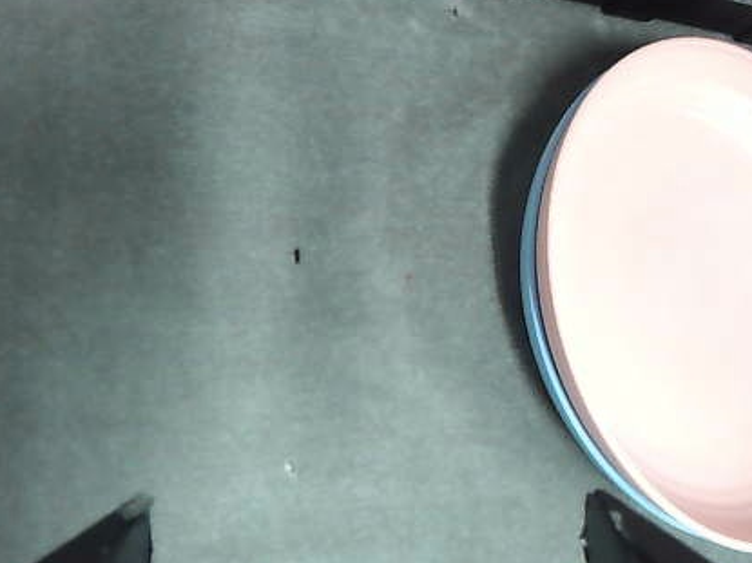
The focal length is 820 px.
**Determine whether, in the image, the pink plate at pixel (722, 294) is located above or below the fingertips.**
above

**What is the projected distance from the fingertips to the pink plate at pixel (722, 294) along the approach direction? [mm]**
229 millimeters

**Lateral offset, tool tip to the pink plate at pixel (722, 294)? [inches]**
5.9 inches right

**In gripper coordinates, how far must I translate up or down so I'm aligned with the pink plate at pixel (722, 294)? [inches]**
1.6 inches down

